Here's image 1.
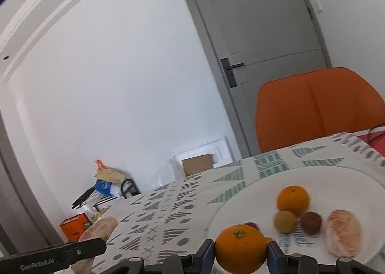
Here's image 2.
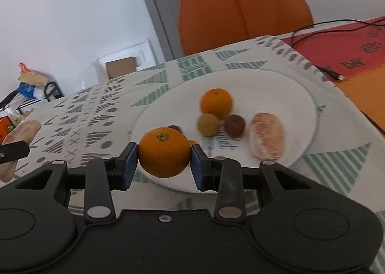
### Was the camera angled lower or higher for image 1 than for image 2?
higher

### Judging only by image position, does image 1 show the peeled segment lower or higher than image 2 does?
lower

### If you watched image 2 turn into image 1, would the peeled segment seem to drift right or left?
right

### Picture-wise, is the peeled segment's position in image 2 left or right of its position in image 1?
left

